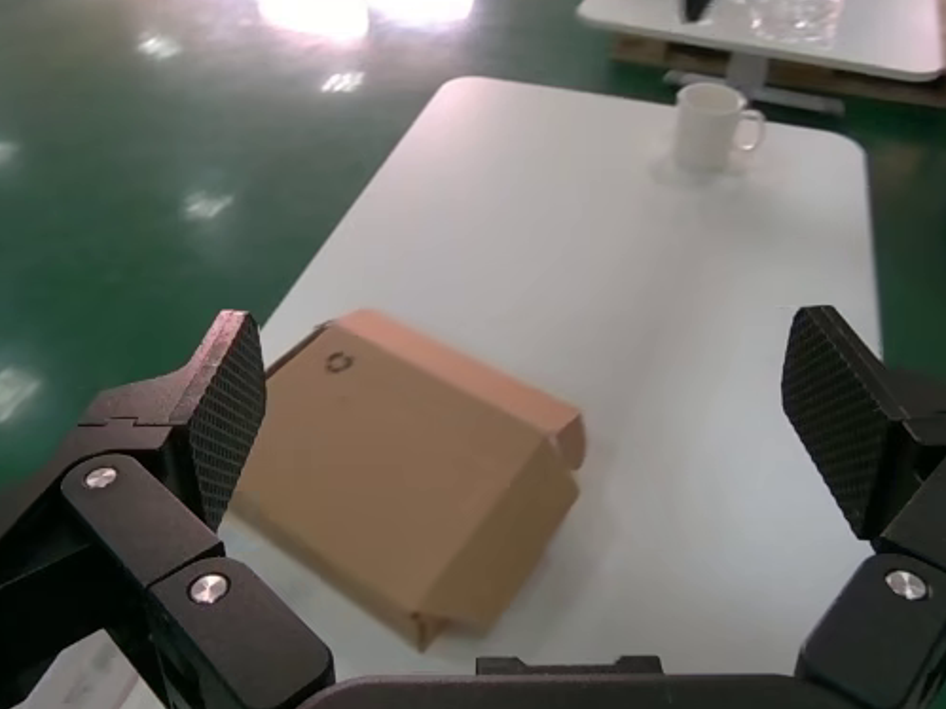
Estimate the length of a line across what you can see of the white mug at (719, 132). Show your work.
Physical size ≈ 10.1 cm
Opposite edges: (719, 84), (719, 169)
Size in the image = 169 − 84 = 85 px
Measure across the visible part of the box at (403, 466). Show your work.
Physical size ≈ 21.4 cm
Opposite edges: (334, 583), (469, 356)
Size in the image = √((469 − 334)² + (583 − 356)²) = 264 px
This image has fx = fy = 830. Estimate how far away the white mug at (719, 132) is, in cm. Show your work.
Depth = focal length × physical size ÷ size in the image = 830 × 10.1 ÷ 85 = 98.6 cm
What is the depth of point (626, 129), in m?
1.082
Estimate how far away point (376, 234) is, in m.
0.929
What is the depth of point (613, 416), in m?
0.726
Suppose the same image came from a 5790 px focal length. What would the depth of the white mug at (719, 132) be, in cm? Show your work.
Depth = focal length × physical size ÷ size in the image = 5790 × 10.1 ÷ 85 = 688.0 cm
